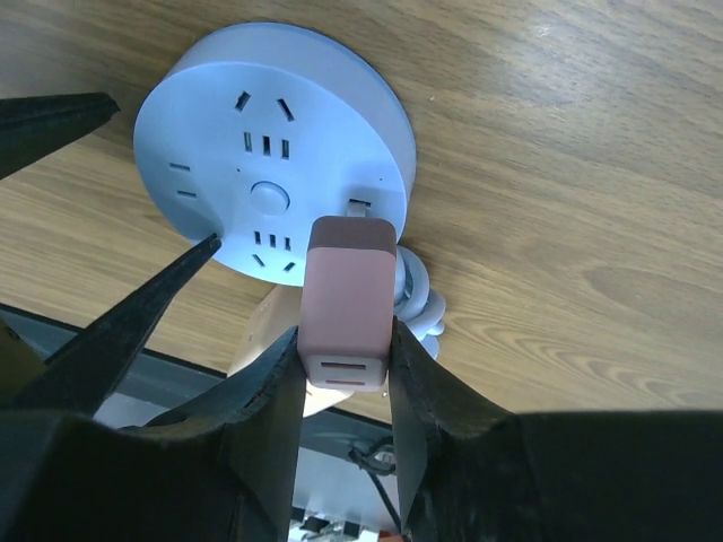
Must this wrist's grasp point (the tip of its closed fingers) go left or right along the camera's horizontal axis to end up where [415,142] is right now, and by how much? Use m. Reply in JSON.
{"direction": "right", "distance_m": 0.025}

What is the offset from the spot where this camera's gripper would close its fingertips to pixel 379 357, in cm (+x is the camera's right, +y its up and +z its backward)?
(0.9, -0.4, 2.6)

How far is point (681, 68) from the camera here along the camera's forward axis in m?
0.13

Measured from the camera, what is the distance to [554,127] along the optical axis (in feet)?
0.50

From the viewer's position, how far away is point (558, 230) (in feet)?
0.62

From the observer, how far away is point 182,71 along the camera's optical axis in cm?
13.1

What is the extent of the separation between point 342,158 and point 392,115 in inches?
0.88

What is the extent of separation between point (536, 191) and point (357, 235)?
3.28 inches

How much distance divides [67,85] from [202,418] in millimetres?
172

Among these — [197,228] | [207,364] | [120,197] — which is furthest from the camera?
[207,364]

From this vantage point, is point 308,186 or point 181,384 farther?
point 181,384

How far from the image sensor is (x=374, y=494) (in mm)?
610

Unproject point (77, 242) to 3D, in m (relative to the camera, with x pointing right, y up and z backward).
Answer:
(-0.172, 0.019, -0.265)

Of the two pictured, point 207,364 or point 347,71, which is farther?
point 207,364

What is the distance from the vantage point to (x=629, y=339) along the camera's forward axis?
0.786 feet

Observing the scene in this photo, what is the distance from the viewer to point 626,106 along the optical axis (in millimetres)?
144

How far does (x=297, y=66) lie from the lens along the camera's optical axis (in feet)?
0.42

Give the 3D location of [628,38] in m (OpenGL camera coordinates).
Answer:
(0.077, 0.069, -0.129)

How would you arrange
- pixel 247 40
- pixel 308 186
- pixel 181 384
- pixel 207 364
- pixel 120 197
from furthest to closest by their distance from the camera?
1. pixel 181 384
2. pixel 207 364
3. pixel 120 197
4. pixel 308 186
5. pixel 247 40

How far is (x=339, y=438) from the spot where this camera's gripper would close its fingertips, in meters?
0.34

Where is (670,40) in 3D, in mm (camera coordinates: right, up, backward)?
(88, 67, -127)

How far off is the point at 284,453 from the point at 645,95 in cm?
14.9

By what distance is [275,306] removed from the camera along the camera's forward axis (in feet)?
0.75

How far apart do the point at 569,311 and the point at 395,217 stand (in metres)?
0.13

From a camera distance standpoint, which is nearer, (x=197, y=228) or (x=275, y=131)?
(x=275, y=131)

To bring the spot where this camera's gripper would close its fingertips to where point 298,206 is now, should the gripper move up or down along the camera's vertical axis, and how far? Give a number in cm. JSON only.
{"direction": "up", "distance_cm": 4.4}

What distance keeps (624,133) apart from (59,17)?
20.1 cm
